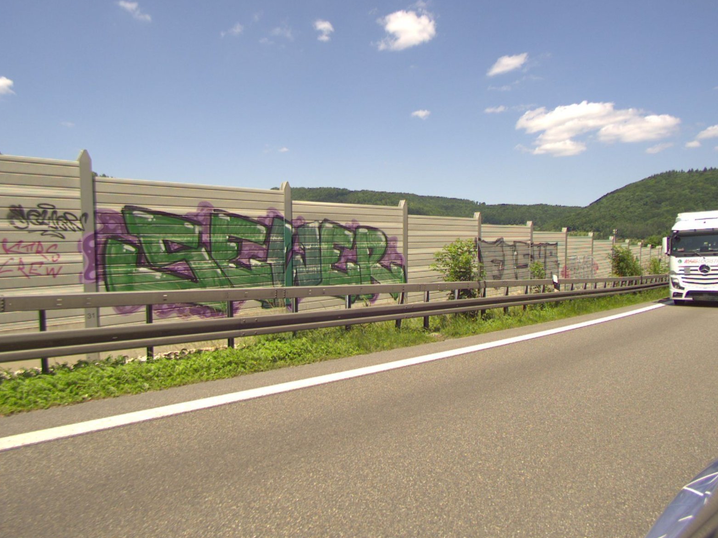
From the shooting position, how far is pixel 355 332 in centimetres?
853

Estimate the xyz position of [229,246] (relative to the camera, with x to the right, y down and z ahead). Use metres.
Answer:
(-2.61, -0.43, 9.01)

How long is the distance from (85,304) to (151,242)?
243 cm

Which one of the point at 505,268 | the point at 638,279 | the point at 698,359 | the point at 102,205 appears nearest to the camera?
the point at 102,205

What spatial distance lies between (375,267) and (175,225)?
17.8 feet

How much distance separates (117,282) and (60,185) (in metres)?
1.74

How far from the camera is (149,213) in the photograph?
786cm

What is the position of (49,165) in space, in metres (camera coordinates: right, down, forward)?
(-4.83, -1.56, 6.79)

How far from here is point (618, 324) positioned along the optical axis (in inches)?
494

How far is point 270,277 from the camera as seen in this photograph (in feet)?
31.8

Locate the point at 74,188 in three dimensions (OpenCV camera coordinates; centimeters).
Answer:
(-457, -125, 703)

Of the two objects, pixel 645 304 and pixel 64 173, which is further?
pixel 645 304

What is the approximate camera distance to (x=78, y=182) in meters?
7.06

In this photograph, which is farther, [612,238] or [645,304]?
[612,238]

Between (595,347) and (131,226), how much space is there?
8.78 metres

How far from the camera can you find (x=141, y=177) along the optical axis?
765 centimetres

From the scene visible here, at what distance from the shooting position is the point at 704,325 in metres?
12.5

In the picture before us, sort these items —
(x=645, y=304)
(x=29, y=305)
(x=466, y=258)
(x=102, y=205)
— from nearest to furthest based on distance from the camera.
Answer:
(x=29, y=305) → (x=102, y=205) → (x=466, y=258) → (x=645, y=304)

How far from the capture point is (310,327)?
800 cm

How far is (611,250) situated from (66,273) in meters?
27.6

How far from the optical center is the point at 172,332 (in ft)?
21.0

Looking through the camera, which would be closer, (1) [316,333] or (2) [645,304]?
(1) [316,333]

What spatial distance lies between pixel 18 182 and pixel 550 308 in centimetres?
1422
